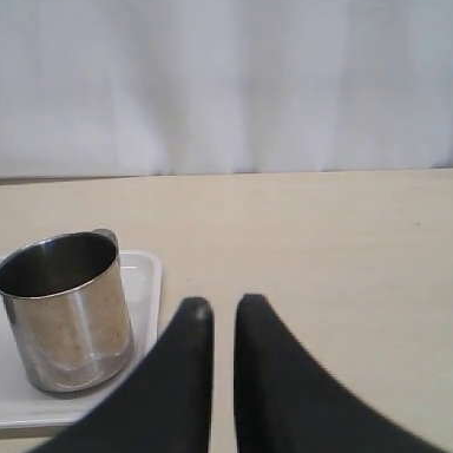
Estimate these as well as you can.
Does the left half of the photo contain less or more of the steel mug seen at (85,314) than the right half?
More
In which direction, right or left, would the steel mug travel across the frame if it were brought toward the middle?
Right
